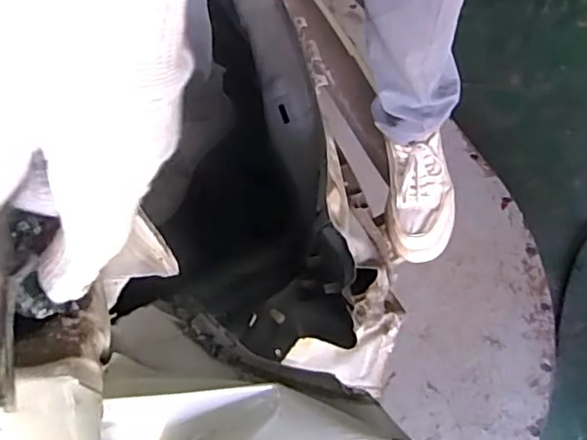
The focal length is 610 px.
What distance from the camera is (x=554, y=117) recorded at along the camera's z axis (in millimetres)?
1710

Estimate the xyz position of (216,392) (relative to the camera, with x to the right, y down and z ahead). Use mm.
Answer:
(-40, 95, 336)

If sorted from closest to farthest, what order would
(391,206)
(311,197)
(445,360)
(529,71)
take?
1. (311,197)
2. (391,206)
3. (445,360)
4. (529,71)

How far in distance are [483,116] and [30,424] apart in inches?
65.21

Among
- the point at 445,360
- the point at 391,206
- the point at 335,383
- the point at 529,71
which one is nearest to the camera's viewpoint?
the point at 335,383

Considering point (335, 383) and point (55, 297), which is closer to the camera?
point (55, 297)

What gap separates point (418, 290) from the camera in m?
1.415

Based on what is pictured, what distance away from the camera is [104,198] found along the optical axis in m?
0.241

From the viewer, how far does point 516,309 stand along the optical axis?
140.0 cm

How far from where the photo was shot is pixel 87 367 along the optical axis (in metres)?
0.288

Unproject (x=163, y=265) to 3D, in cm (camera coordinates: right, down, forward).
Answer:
(-7.3, 2.7, 36.2)

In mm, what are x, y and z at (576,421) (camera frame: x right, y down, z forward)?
(702, 498, 1416)

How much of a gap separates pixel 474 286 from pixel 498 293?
60 millimetres

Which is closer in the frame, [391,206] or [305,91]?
[305,91]

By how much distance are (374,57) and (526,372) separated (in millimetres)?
873

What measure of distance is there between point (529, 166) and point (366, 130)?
843mm

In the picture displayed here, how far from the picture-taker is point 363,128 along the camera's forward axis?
40.92 inches

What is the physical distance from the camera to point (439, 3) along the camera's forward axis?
26.29 inches

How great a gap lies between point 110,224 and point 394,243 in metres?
0.685

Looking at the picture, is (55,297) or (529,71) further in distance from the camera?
(529,71)

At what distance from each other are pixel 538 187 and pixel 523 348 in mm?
522

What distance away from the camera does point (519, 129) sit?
67.23 inches

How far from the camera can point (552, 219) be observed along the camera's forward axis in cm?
162.0
